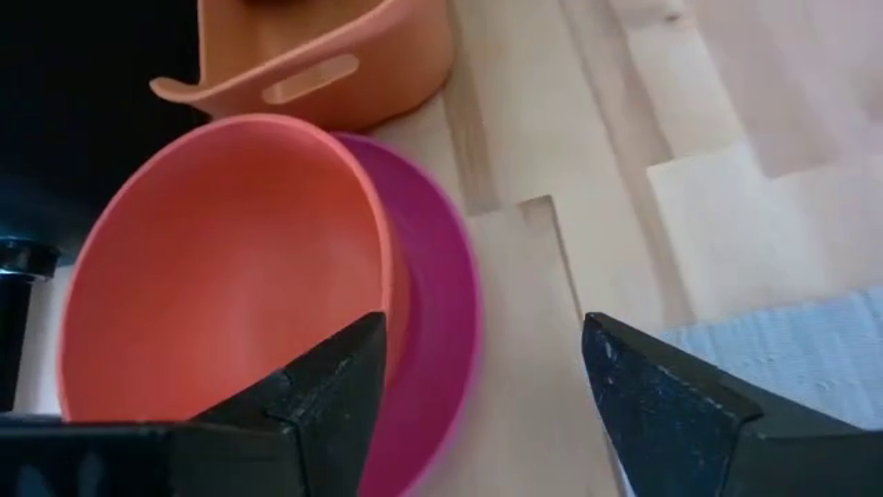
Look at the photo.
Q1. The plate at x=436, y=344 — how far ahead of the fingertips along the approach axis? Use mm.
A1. Approx. 69 millimeters.

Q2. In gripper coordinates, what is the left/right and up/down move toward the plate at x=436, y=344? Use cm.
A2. Move 1.4 centimeters to the left and 4.6 centimeters down.

